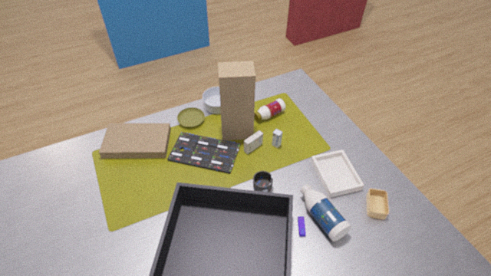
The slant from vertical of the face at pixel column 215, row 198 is 0°.
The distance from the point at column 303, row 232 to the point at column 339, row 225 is 9.1 cm.
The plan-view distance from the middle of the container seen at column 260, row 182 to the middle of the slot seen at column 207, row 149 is 20.3 cm.
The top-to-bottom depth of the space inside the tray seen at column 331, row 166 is 1.6 cm.
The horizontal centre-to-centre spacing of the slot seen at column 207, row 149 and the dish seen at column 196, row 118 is 14.7 cm.
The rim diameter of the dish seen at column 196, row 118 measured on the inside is 8.5 cm.
